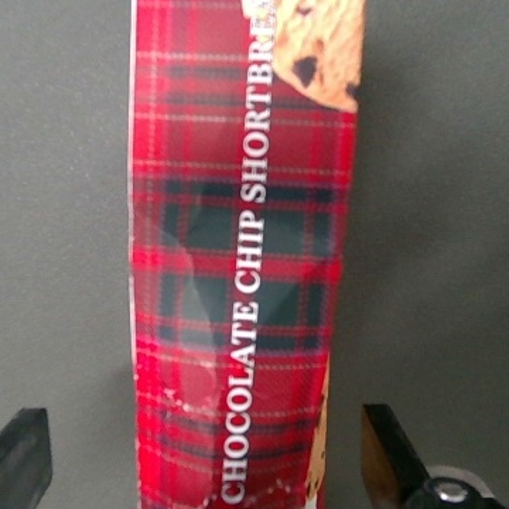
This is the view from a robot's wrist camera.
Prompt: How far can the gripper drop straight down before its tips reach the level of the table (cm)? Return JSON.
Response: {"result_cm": 2.5}

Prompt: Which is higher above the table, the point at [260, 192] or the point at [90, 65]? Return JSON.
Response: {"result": "point at [260, 192]"}

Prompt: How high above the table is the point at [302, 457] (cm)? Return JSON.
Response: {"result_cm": 8.3}

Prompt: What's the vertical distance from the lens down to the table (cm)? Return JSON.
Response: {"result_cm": 18.0}

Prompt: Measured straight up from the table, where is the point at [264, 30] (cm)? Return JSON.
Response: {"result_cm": 8.7}

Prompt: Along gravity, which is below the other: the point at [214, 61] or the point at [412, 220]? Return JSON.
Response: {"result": "point at [412, 220]"}

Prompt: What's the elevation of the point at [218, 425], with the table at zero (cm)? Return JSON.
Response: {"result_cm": 8.9}

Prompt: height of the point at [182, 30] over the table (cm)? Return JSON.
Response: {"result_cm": 8.6}

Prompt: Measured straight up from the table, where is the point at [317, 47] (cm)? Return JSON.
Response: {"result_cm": 8.6}

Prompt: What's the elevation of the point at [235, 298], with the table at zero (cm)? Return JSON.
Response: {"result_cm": 8.8}

